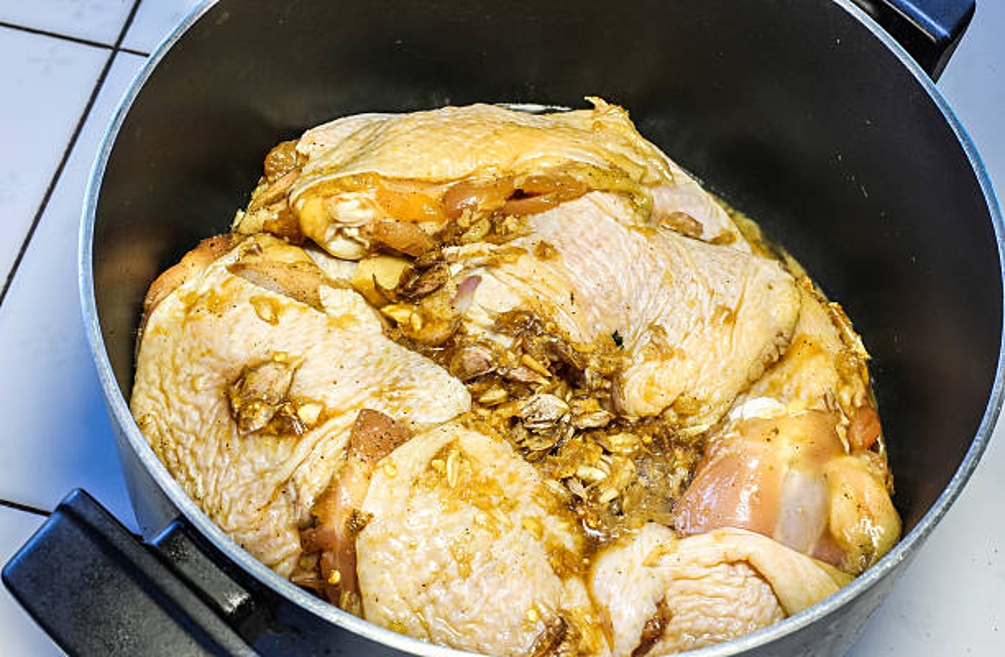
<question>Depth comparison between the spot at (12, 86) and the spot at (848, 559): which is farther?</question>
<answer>spot at (12, 86)</answer>
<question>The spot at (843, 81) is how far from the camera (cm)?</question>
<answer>54.3</answer>
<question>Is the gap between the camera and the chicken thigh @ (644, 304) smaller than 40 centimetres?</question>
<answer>No.</answer>
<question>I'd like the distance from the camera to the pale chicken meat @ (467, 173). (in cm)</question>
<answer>52.0</answer>
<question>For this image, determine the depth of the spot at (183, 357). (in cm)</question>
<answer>49.6</answer>
